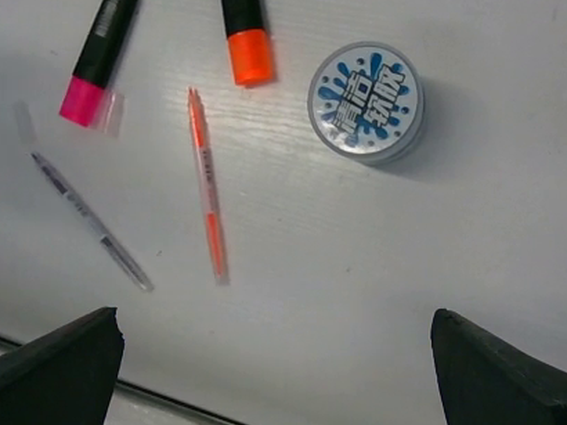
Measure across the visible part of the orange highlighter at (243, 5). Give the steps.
Physical span ≈ 2.6 cm
Opposite edges: (223, 10), (261, 2)
Span in pixels = √((261 − 223)² + (10 − 2)²) = 39 px
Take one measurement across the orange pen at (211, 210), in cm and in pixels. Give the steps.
Physical span ≈ 14.4 cm
Opposite edges: (193, 88), (222, 284)
Span in pixels = √((222 − 193)² + (284 − 88)²) = 198 px
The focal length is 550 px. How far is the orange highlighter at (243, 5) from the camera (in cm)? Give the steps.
Distance = focal length × physical span ÷ span in pixels = 550 × 2.6 ÷ 39 = 36.7 cm
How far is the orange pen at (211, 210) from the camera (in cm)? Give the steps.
Distance = focal length × physical span ÷ span in pixels = 550 × 14.4 ÷ 198 = 40.0 cm
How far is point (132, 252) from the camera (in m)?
0.422
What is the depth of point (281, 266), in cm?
39.2
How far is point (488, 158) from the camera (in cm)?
34.8
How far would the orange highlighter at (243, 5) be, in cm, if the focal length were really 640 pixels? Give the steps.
Distance = focal length × physical span ÷ span in pixels = 640 × 2.6 ÷ 39 = 42.7 cm
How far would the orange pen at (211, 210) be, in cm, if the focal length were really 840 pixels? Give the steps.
Distance = focal length × physical span ÷ span in pixels = 840 × 14.4 ÷ 198 = 61.1 cm
